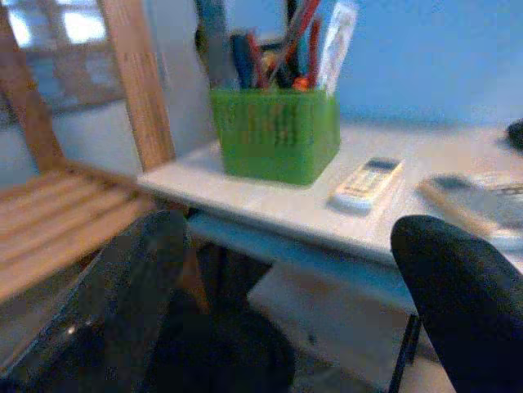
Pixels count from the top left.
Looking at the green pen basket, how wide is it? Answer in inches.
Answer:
5 inches
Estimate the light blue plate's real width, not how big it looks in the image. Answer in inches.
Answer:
This image doesn't seem to have a light blue plate in it.
